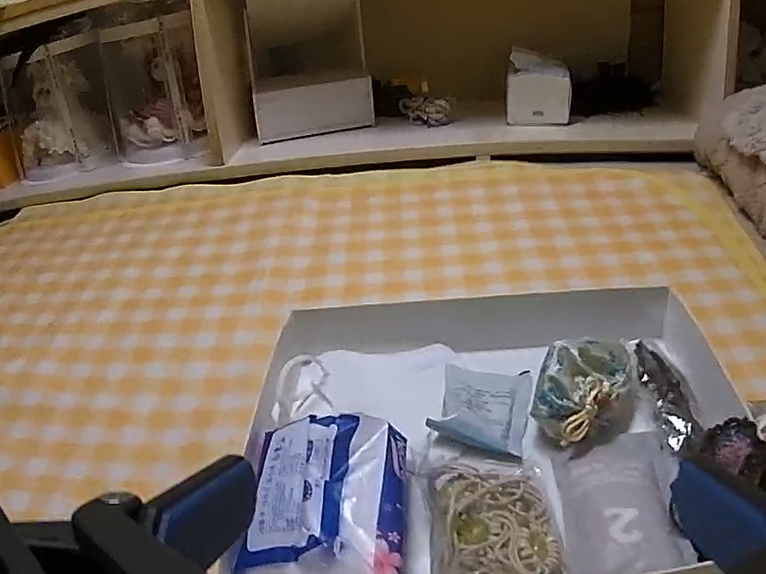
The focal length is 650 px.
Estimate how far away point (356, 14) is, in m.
0.876
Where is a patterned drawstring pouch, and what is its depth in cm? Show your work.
Position in the image: (585, 384)
Edges: (582, 447), (590, 339)
Apparent size = sqrt((590 - 582)^2 + (447 - 339)^2) = 108 px
True size: about 7.6 cm
Depth = focal length * true size / apparent size = 650 * 7.6 / 108 = 45.7 cm
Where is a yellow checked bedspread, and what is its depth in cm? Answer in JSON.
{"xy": [108, 305], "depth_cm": 59.7}
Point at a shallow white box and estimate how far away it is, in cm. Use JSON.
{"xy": [485, 305], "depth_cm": 52.4}
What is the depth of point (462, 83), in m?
1.026
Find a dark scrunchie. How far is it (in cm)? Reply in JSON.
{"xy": [739, 449], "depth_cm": 34.5}
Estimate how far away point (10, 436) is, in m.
0.443
